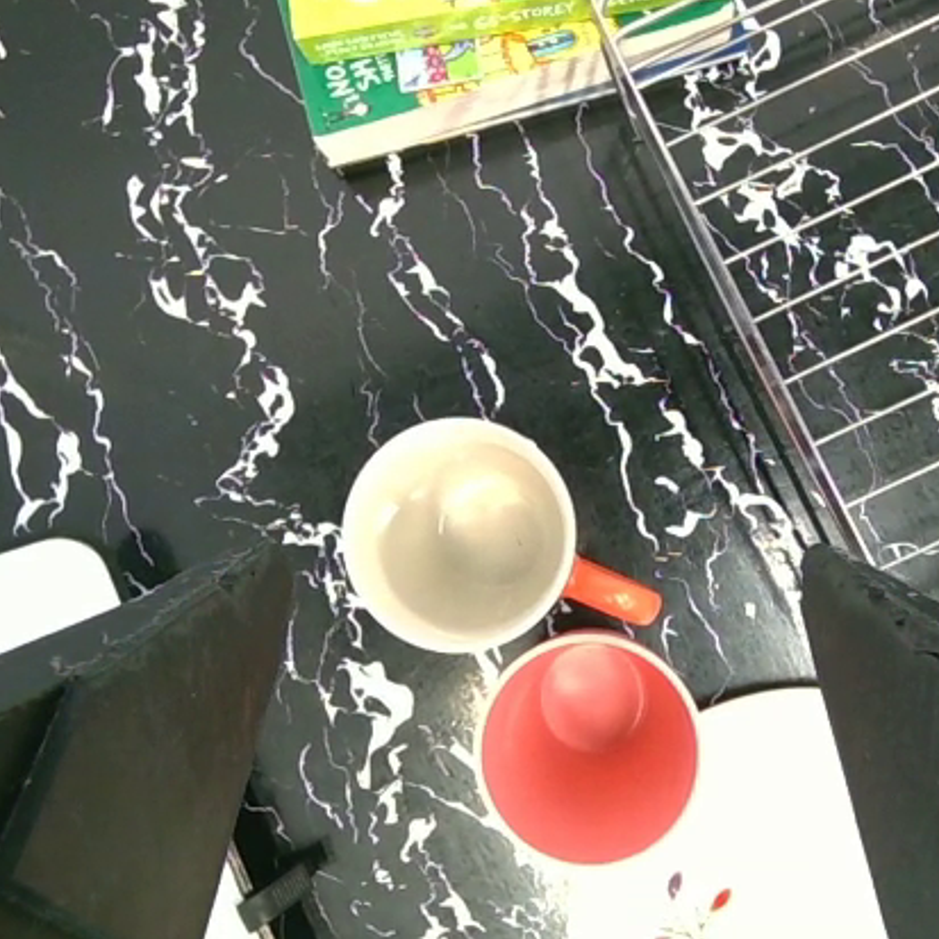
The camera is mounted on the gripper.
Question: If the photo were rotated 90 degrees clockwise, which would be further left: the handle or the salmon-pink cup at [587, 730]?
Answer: The salmon-pink cup.

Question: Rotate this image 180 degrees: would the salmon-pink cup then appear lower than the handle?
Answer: No.

